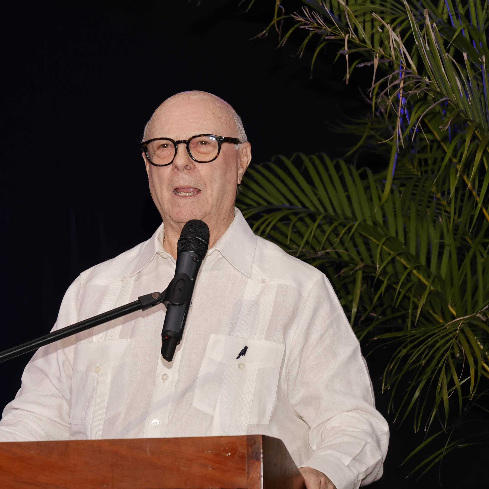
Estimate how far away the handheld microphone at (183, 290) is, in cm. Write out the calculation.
Edges: (201, 220), (162, 355)
True size across the line of sight ≈ 17.5 cm
Size in pixels = √((201 - 162)² + (355 - 220)²) = 141 px
Focal length ≈ 3280 px
Depth = focal length × true size / size in pixels = 3280 × 17.5 / 141 = 407.1 cm
